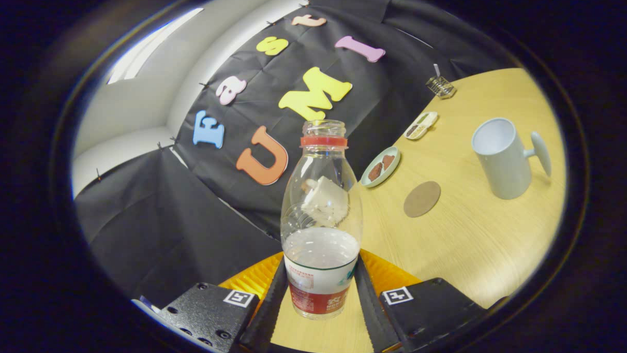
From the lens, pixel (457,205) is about 19.5 cm away.
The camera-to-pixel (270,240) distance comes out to 86.0 cm.
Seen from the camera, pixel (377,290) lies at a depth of 7.1 cm.
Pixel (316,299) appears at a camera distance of 9.9 cm.
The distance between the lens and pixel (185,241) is 60.8 cm.
